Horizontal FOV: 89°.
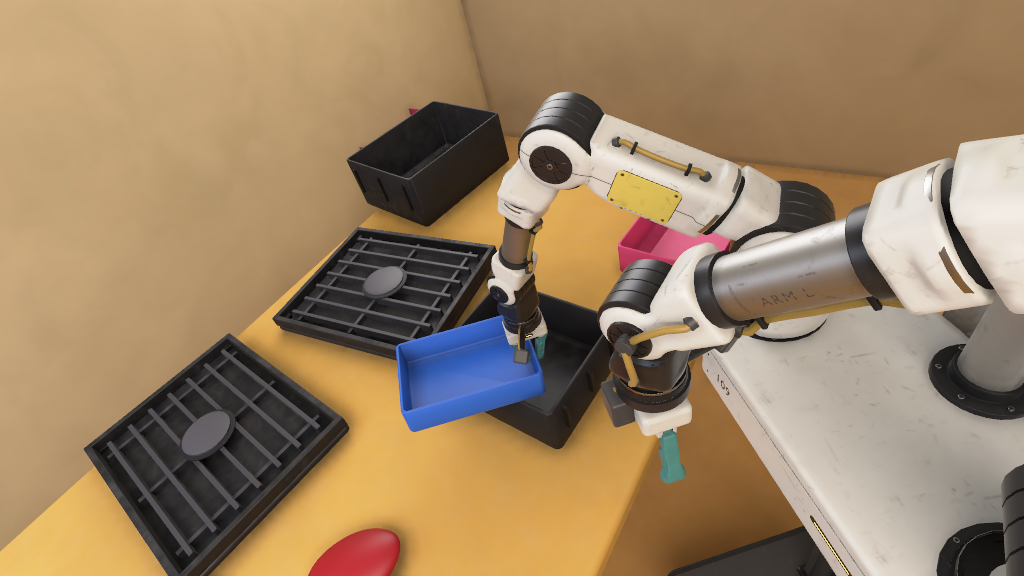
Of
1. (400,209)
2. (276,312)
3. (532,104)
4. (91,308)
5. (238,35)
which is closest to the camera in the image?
(276,312)

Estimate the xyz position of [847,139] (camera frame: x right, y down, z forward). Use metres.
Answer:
(1.593, -0.705, 2.501)

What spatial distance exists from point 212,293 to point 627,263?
1850 millimetres

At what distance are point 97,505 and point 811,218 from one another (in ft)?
4.891

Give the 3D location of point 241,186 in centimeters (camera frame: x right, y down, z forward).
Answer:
(-116.2, -43.6, 226.2)

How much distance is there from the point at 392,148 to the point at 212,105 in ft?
2.739

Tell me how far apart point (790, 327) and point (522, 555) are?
1.948 feet

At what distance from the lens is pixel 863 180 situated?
2.548m

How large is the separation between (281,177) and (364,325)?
54.01 inches

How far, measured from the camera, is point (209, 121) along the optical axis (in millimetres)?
2092

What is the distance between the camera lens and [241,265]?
2.348m

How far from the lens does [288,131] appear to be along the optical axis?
2.383m

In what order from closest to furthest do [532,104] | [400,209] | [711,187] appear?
[711,187] < [400,209] < [532,104]

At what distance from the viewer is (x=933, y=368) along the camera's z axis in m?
0.554

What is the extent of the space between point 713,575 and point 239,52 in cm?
244.4

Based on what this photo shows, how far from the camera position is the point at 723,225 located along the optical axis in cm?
56.5

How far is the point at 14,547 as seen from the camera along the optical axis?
1.140 metres

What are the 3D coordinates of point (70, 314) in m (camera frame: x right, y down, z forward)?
(-1.558, 0.094, 1.858)

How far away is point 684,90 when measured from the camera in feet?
9.040

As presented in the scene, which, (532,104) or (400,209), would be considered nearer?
(400,209)

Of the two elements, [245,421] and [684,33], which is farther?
[684,33]

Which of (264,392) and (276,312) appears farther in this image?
(276,312)

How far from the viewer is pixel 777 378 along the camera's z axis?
1.944 feet
